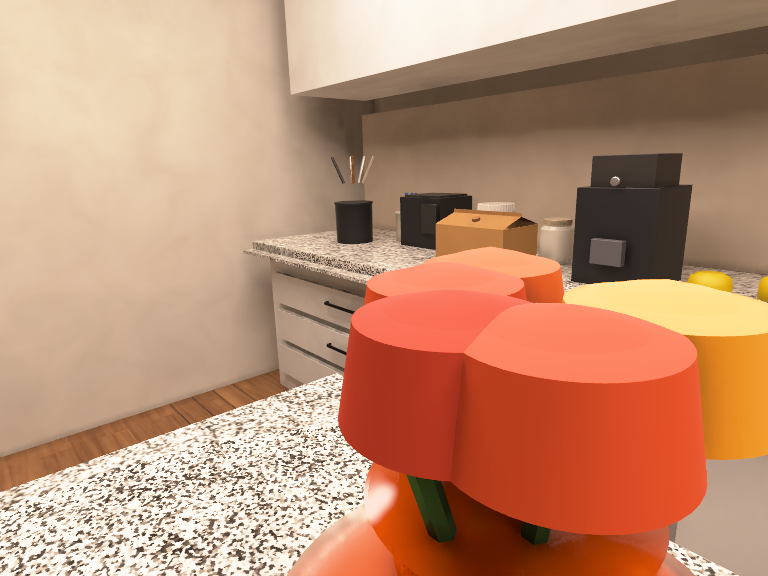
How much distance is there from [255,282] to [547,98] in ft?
6.504

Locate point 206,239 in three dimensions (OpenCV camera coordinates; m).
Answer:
(-1.041, -0.284, 2.863)

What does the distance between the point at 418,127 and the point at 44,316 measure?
7.186 feet

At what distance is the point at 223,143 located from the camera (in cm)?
283.5

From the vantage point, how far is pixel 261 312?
3.179 meters

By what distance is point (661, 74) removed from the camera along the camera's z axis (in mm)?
1840

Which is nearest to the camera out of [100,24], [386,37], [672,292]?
[672,292]

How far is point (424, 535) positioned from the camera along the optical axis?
0.204 meters

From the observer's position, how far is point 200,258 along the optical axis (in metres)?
2.858

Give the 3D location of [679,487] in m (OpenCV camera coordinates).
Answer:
(0.080, 0.054, 0.132)

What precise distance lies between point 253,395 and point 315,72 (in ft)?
6.180

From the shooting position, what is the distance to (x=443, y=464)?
152mm

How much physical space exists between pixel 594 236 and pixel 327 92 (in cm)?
180.9

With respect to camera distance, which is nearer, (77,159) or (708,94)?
(708,94)

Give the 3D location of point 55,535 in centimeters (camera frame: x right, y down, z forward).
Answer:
(-38.2, 28.8, 56.7)

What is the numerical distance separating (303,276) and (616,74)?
180.8 centimetres

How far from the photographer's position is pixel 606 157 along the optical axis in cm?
155.9

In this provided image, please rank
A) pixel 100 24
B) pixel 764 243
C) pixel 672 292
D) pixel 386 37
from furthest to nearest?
pixel 100 24, pixel 386 37, pixel 764 243, pixel 672 292

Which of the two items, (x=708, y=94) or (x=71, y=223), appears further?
(x=71, y=223)

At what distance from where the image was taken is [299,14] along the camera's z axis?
2620mm

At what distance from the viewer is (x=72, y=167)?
93.45 inches

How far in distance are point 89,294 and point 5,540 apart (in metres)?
2.244

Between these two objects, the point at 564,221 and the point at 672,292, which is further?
the point at 564,221
